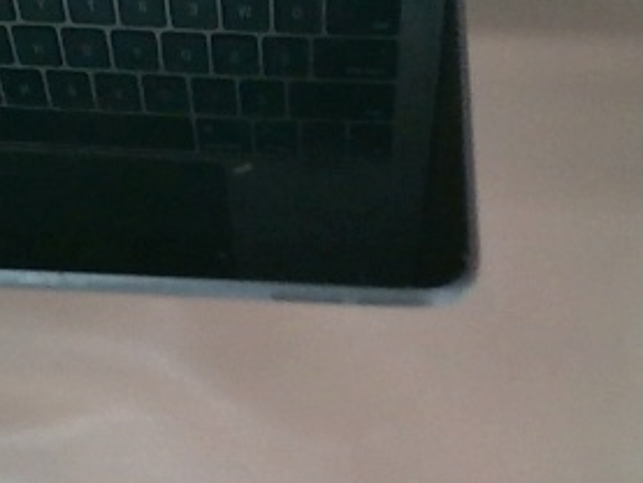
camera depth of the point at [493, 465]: 53.5 cm
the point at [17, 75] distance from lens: 23.2 cm
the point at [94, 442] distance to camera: 54.9 cm
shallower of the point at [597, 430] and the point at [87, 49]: the point at [87, 49]
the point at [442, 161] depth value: 18.1 cm
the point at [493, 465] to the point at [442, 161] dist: 39.4 cm
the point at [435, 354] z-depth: 47.1 cm
